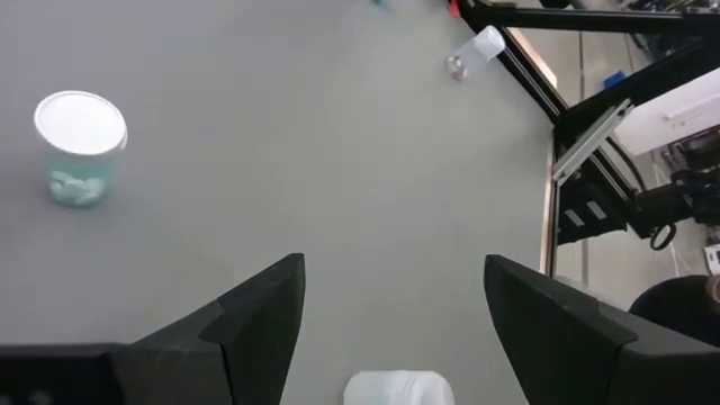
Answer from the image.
Question: Which is nearer to us in this shot, pixel (x=591, y=188) or pixel (x=414, y=100)?
Answer: Pixel (x=414, y=100).

Question: Can you tell how far pixel (x=25, y=186) is from the camera in centimeters? No need to be exact.
Answer: 17 cm.

Question: Is pixel (x=242, y=213) nearer to the camera than pixel (x=37, y=216), or the other way round?
Answer: Pixel (x=37, y=216).

Question: Tell me if pixel (x=387, y=30) is farther away than pixel (x=186, y=72). Reply YES or NO.
Answer: YES.

